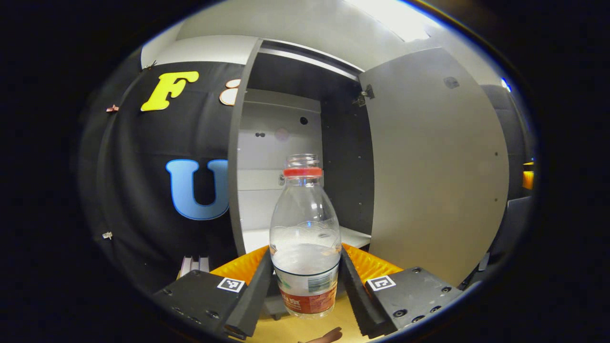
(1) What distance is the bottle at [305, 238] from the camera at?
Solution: 103 mm
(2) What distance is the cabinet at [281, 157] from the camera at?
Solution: 572 mm
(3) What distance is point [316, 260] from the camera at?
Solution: 98 mm
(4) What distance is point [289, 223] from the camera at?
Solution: 108 mm
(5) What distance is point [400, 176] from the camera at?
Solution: 321 mm
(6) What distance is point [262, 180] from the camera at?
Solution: 530 mm
